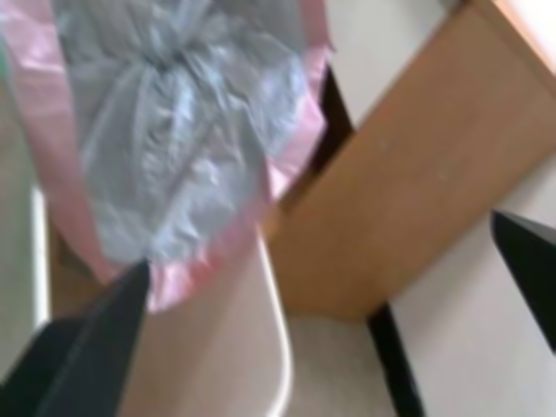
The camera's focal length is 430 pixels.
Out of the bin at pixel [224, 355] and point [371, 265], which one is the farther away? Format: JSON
{"estimate": "point [371, 265]"}
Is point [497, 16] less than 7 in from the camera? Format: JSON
{"estimate": false}
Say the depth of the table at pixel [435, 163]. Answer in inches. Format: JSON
{"estimate_in": 21.2}
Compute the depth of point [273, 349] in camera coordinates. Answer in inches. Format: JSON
{"estimate_in": 10.5}
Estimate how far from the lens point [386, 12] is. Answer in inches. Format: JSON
{"estimate_in": 17.8}
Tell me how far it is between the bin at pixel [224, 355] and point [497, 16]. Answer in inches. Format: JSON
{"estimate_in": 13.6}
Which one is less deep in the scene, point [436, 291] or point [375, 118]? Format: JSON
{"estimate": "point [375, 118]"}
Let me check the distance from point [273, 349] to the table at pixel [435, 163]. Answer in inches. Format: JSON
{"estimate_in": 14.1}
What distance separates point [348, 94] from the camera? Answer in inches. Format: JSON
{"estimate_in": 19.2}
